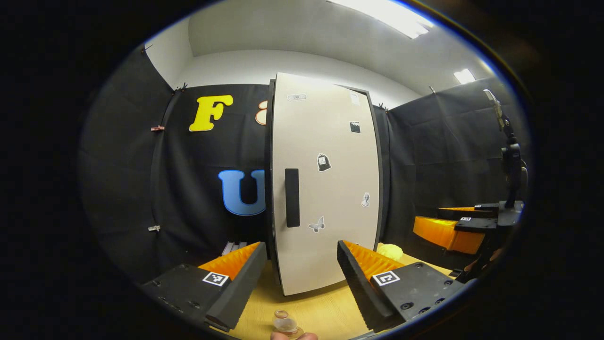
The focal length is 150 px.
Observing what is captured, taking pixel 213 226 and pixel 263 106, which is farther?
pixel 263 106

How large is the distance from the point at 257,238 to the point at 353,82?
160.2 cm

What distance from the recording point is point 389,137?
45.38 inches

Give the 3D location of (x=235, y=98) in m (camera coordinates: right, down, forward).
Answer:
(-0.446, -0.575, 0.852)

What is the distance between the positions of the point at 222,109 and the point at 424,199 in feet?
5.083

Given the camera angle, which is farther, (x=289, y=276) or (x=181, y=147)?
(x=181, y=147)

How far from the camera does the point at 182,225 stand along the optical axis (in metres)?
0.696

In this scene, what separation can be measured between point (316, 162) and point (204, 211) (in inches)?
30.73

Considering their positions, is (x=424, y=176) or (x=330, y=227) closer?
(x=330, y=227)

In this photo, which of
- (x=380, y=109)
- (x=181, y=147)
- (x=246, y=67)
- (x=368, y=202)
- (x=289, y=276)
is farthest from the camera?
(x=380, y=109)

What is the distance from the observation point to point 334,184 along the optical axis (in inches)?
15.16

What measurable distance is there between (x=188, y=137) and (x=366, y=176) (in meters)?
1.002

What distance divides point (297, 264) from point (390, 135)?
4.354ft

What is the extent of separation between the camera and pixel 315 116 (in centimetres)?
37.9

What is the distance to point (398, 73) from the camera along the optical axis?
105.3 cm

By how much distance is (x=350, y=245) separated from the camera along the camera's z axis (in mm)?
132

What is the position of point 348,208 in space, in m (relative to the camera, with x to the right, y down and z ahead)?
(0.136, 0.113, 0.397)

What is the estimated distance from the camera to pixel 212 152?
78.8cm

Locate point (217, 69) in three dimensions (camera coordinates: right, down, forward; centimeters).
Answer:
(-69.4, -98.6, 83.8)

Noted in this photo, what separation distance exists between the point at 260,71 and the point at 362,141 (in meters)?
1.078

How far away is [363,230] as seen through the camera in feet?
1.360

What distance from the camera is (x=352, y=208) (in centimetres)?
40.1

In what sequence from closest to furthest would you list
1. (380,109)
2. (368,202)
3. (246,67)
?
(368,202) → (246,67) → (380,109)
